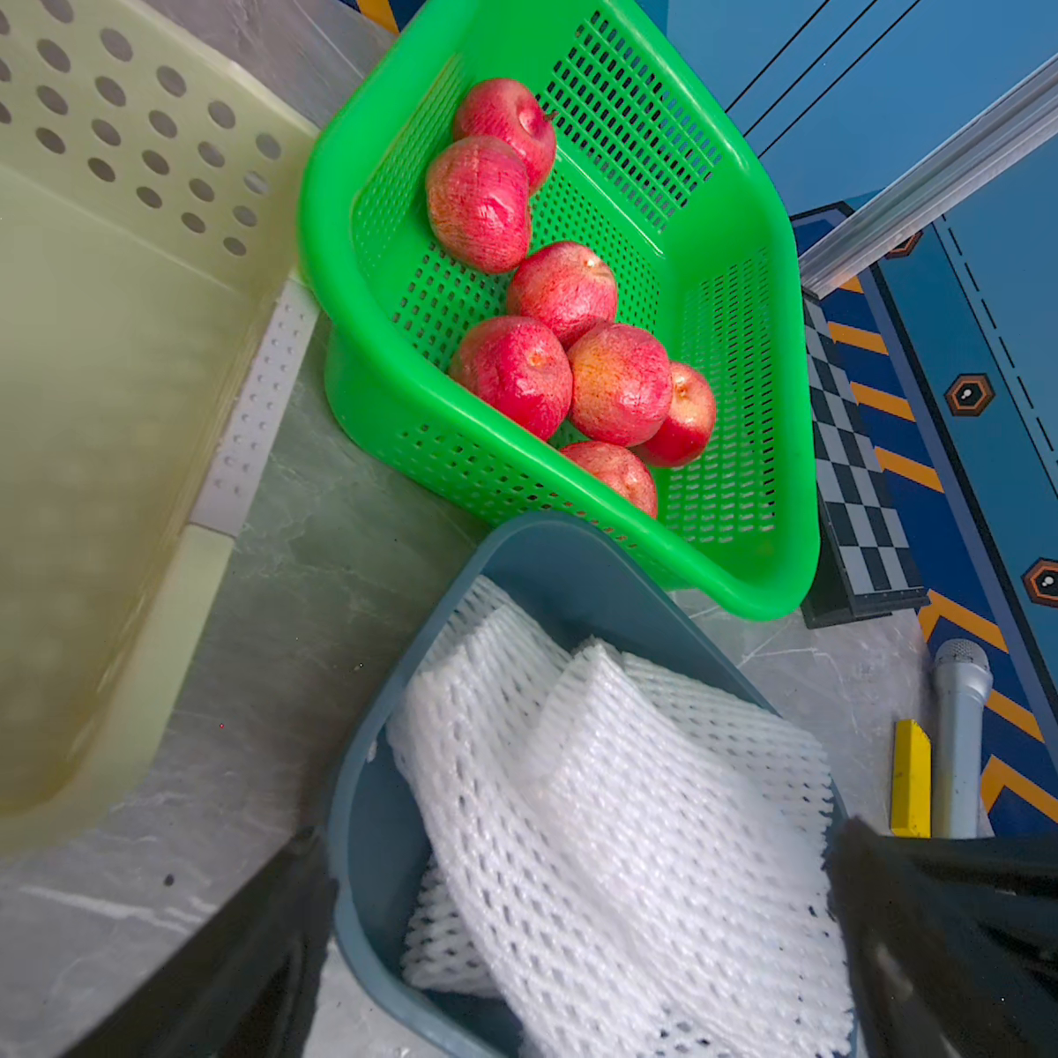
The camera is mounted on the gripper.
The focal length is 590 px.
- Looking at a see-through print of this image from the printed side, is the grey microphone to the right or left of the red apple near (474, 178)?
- Right.
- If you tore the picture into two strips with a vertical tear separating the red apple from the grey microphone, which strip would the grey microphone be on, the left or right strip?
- Right.
